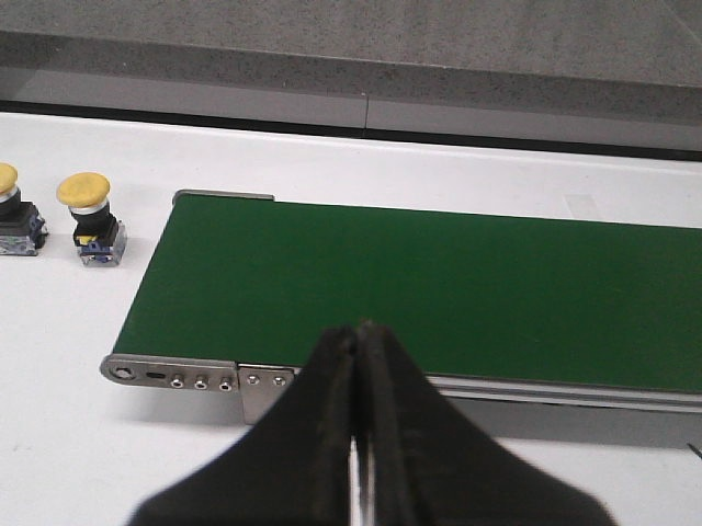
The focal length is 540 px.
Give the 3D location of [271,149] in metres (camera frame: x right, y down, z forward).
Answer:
(-0.088, -0.098, 0.591)

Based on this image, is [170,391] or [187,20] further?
[187,20]

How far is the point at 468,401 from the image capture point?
1.284ft

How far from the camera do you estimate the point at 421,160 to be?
0.59 meters

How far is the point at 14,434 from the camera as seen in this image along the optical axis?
0.35 m

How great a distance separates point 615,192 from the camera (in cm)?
57.1

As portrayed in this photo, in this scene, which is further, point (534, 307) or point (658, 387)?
point (534, 307)

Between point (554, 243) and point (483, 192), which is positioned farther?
point (483, 192)

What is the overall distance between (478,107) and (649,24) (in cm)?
25.9

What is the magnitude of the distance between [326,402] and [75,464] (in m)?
0.33

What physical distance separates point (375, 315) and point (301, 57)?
31.2 cm

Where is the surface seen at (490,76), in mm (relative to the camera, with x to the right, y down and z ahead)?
(141, -166, 551)

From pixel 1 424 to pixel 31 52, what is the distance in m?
0.39

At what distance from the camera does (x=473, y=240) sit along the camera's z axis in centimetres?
40.8

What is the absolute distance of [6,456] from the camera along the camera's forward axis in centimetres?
34.2

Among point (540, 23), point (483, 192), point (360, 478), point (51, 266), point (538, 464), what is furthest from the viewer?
point (540, 23)

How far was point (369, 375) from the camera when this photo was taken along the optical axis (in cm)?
9.8

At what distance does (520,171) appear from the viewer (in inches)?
23.11

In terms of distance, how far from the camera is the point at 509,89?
562 millimetres

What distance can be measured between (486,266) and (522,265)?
0.03m

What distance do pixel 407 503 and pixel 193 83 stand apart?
58.1 cm

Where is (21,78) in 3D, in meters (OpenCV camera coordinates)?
(-0.360, -0.175, 0.591)

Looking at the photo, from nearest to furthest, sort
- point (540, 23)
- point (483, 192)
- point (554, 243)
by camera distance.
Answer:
point (554, 243), point (483, 192), point (540, 23)
